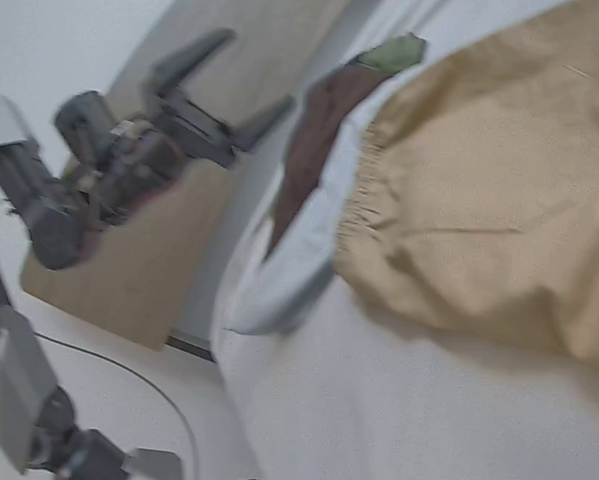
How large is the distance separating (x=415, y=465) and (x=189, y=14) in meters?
1.13

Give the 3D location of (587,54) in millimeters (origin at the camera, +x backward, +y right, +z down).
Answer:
(-162, 152, -114)

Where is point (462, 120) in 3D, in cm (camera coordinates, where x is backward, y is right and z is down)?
(-24.8, 11.1, -8.9)

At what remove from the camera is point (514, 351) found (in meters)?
0.15

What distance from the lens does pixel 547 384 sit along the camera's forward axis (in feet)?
0.42

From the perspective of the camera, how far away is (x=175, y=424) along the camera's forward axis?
99.6 cm

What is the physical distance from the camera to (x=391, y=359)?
24.1cm

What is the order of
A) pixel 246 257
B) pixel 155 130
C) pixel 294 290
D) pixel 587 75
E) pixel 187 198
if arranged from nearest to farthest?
pixel 587 75 < pixel 155 130 < pixel 294 290 < pixel 246 257 < pixel 187 198

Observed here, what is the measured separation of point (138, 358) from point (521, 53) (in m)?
1.05

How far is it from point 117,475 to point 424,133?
466 mm

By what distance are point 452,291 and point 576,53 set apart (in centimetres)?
16.3

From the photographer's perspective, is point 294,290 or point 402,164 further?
point 294,290

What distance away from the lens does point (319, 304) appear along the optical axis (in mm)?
401

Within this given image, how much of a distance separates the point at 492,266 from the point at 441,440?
9.7cm

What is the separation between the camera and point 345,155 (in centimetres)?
44.3

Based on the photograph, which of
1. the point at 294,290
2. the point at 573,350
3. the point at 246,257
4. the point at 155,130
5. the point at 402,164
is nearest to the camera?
the point at 573,350

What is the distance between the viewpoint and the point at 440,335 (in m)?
0.21

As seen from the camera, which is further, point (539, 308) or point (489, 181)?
point (489, 181)

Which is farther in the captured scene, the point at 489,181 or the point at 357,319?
the point at 357,319

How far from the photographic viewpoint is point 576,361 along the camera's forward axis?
4.73 inches

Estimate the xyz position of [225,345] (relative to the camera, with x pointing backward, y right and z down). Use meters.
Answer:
(-0.800, -0.163, 0.215)

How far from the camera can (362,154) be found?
0.34m

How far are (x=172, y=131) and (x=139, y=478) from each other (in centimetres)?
36.1
